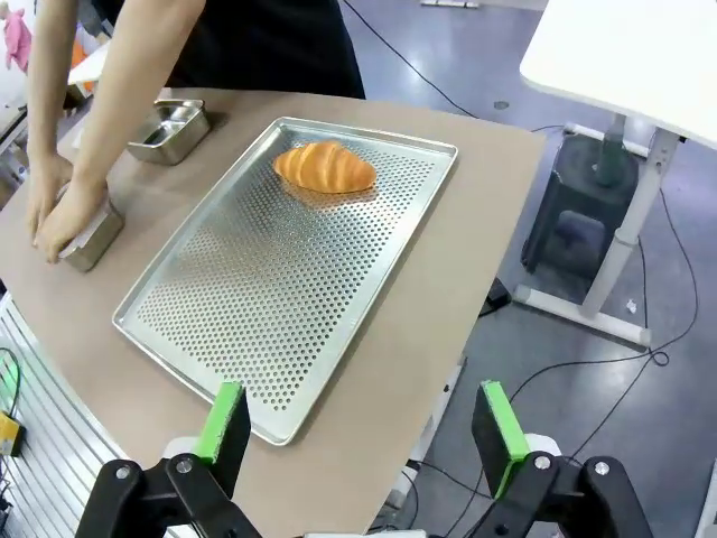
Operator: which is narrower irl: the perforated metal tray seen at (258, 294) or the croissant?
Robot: croissant
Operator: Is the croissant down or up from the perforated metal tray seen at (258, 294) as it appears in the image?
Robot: up
